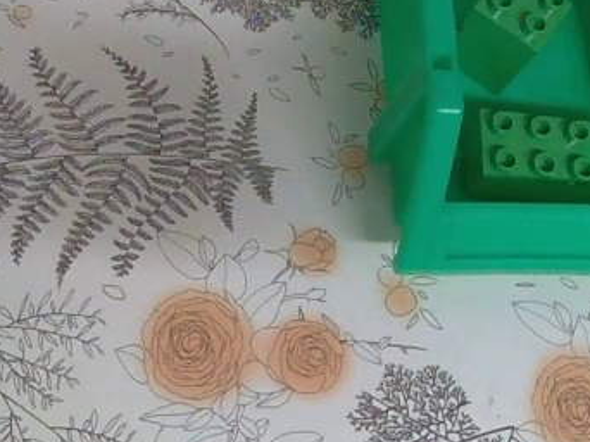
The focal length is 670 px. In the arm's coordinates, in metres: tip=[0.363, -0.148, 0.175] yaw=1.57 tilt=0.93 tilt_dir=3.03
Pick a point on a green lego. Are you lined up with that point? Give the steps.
Green lego: pixel (513, 21)
Where the gripper would land, going straight down: (196, 432)
Gap right in the image ~ 0.122 m
Gap up in the image ~ 0.148 m
Image right, in the arm's axes = (cos(yaw), sin(yaw)) = (cos(1.57), sin(1.57)) = (0.001, 1.000)
Image up, in the arm's axes = (-sin(yaw), cos(yaw)) = (-1.000, 0.001)
Move = gap right * image right + gap up * image up = 0.122 * (0.001, 1.000) + 0.148 * (-1.000, 0.001) = (-0.148, 0.122) m
New position = tip + move = (0.363, -0.148) + (-0.148, 0.122) = (0.215, -0.026) m
Distance to move = sqrt((-0.148)**2 + 0.122**2) = 0.192 m
Lined up (within 0.02 m)? 0.192 >= 0.02, so no
